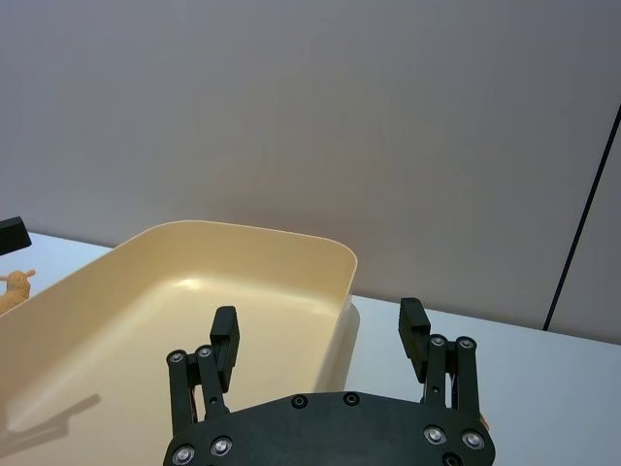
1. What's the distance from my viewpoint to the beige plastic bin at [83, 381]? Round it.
34 centimetres
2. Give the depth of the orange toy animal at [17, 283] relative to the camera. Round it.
38 centimetres
